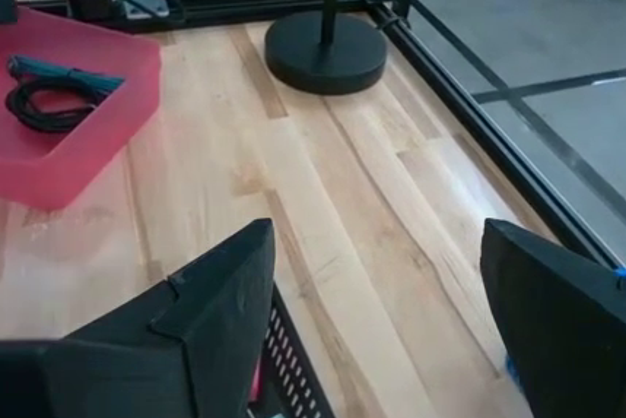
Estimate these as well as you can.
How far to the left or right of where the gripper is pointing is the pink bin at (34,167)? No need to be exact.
Roughly 0.25 m to the left for the pink bin at (34,167).
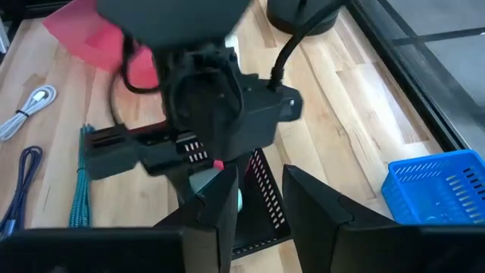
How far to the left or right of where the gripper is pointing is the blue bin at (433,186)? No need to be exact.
Roughly 0.26 m to the right for the blue bin at (433,186).
